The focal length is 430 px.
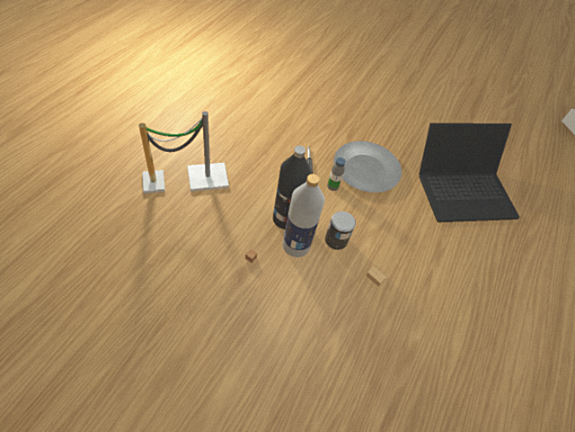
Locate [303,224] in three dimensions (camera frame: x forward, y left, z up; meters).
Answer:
(1.156, -0.043, -0.023)

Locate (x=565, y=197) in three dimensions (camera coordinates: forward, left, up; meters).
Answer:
(1.586, -1.034, 0.068)

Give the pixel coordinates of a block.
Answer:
(375, 275)

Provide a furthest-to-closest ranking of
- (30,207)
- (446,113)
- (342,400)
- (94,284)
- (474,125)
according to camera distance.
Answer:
1. (446,113)
2. (474,125)
3. (30,207)
4. (94,284)
5. (342,400)

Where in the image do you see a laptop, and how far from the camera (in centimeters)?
[465, 172], 157.5 centimeters

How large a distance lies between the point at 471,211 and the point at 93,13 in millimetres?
1812

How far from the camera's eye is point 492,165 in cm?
157.9

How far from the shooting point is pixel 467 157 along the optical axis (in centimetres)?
154.6

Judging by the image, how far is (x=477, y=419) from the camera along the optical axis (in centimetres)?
107.5

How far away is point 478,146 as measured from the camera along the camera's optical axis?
153.0 cm

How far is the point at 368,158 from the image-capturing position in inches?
62.04

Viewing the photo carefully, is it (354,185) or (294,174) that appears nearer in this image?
(294,174)

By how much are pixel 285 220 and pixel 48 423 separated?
77.9cm

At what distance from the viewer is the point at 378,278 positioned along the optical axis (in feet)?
4.132

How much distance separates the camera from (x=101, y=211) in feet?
4.287

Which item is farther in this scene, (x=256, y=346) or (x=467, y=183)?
(x=467, y=183)

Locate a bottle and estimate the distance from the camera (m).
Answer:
[336, 175], 1.403 m

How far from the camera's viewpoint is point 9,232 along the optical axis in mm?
1226

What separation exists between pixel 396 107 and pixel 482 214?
0.588 m

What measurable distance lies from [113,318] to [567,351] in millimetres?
1263
